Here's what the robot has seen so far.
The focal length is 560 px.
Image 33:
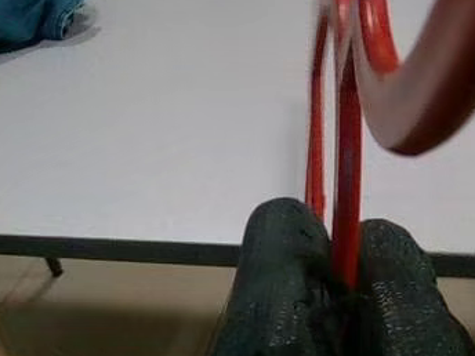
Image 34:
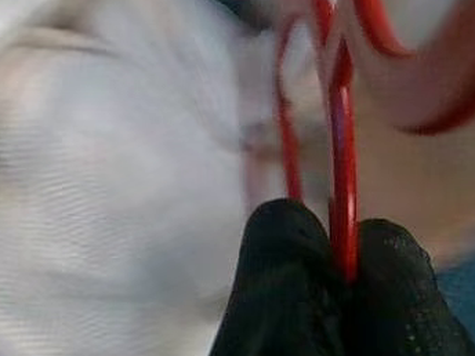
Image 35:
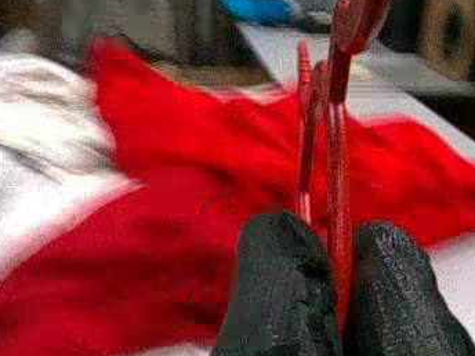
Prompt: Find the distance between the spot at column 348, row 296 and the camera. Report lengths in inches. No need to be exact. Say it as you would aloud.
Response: three inches

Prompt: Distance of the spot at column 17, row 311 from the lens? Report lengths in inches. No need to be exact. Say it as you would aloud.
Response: eleven inches

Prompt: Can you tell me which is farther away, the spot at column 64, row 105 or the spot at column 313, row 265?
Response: the spot at column 64, row 105

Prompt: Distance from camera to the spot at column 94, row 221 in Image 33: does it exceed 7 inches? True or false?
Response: true

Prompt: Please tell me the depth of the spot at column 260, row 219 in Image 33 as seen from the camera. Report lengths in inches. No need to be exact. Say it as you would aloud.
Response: three inches

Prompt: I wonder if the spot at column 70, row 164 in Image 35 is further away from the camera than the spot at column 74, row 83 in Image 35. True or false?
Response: false

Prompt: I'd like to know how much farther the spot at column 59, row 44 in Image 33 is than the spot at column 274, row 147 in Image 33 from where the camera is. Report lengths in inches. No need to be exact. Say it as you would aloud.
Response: ten inches

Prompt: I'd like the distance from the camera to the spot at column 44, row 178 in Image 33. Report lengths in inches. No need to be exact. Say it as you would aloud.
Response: fourteen inches

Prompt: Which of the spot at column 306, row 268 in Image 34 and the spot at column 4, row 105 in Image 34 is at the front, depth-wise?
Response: the spot at column 306, row 268 in Image 34

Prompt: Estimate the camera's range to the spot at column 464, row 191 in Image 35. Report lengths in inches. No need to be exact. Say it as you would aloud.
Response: eighteen inches

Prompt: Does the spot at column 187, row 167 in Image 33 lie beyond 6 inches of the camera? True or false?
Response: true

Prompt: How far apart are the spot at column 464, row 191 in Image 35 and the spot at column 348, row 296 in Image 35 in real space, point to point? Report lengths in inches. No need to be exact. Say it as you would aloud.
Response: seventeen inches

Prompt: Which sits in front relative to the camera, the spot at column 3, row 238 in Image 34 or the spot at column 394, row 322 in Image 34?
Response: the spot at column 394, row 322 in Image 34

